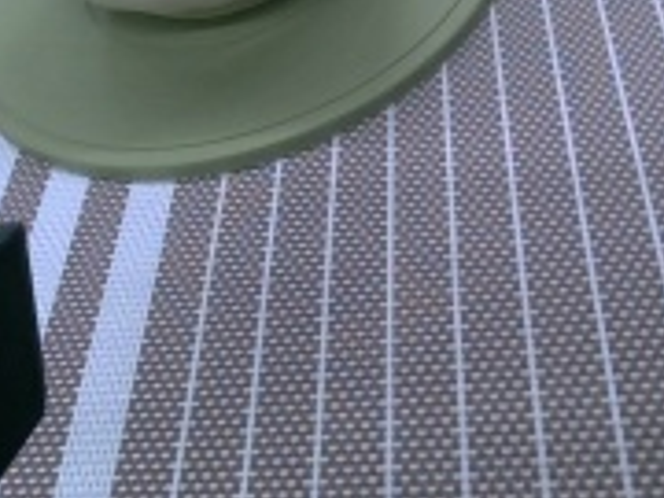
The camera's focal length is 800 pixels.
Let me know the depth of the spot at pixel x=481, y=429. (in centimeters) 13.9 centimeters
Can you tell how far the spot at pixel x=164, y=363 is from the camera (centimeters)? 16.1 centimeters
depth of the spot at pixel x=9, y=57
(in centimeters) 22.4 centimeters
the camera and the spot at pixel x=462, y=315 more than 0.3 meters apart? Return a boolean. false
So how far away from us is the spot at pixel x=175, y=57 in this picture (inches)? 8.1 inches
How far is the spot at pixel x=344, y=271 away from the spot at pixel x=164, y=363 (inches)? 1.6 inches
